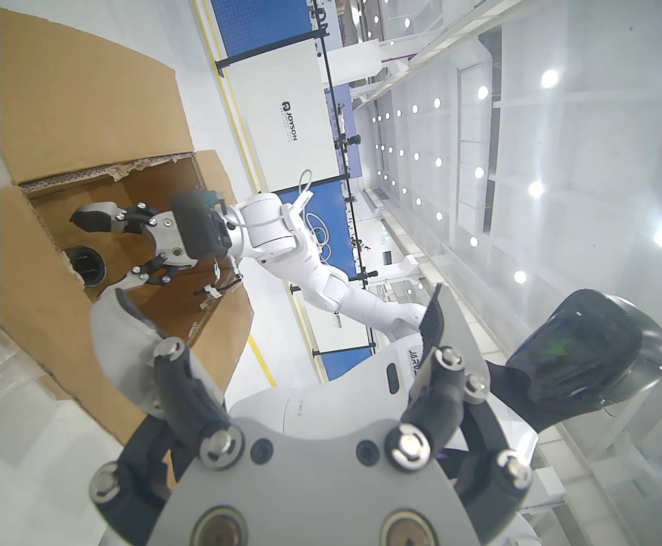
- farther object (point (312, 359) | point (168, 153)): Point (312, 359).
- camera range to point (505, 92): 4.06 meters.
- depth of point (497, 329): 5.45 meters.
- nearer the camera, point (521, 40) or point (479, 76): Point (521, 40).
- straight-line distance point (497, 329) to point (312, 359): 4.36 meters.
- d(point (505, 92), point (246, 24)): 4.48 meters.
- point-to-point distance point (479, 76)–point (521, 40): 1.06 meters.
